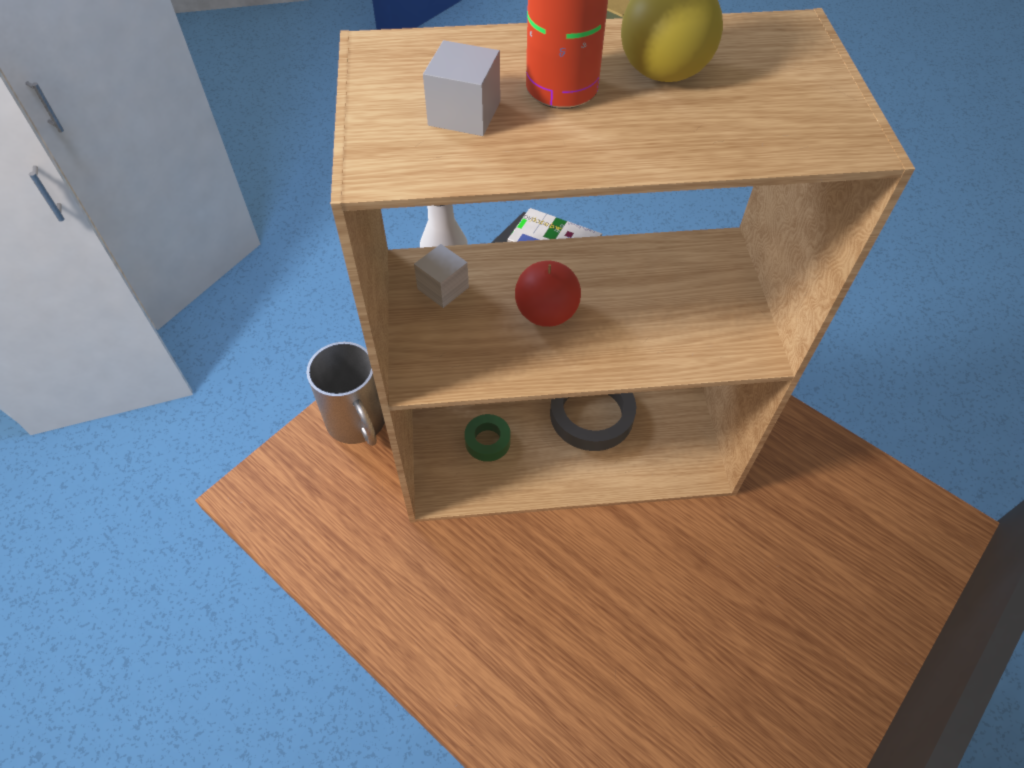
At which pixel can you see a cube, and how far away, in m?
(462, 87), 0.510 m

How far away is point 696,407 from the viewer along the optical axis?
0.991 meters

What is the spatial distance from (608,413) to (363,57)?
0.543 metres

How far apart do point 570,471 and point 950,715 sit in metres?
0.450

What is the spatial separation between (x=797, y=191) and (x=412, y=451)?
0.517 metres

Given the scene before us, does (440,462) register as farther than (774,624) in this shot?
Yes

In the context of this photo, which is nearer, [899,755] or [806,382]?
[899,755]

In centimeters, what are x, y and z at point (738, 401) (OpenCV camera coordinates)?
(25.7, 2.0, 87.6)

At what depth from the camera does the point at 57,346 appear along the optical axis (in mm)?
1686

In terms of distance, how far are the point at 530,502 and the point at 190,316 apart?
4.998 ft

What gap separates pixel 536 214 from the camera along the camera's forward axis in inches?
37.90

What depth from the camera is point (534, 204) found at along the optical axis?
92.82 inches

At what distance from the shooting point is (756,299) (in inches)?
30.51

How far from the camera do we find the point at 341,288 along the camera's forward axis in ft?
7.093

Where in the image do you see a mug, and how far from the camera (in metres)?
(351, 407), 0.900 metres

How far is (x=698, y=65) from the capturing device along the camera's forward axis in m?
0.546

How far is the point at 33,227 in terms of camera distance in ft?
4.717

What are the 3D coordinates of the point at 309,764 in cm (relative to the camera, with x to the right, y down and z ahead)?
(-38.8, 73.0, 148.0)

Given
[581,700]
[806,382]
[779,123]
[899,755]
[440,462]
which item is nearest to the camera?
[779,123]
